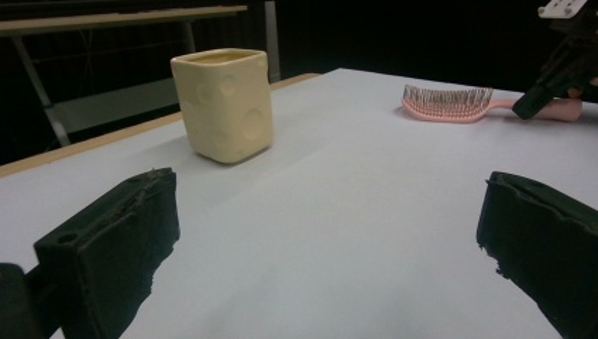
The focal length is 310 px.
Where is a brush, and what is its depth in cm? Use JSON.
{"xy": [452, 105], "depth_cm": 42.9}
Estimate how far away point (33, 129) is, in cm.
149.5
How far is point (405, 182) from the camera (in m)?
0.299
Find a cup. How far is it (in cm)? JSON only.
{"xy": [224, 102], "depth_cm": 30.0}
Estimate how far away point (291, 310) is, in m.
0.184
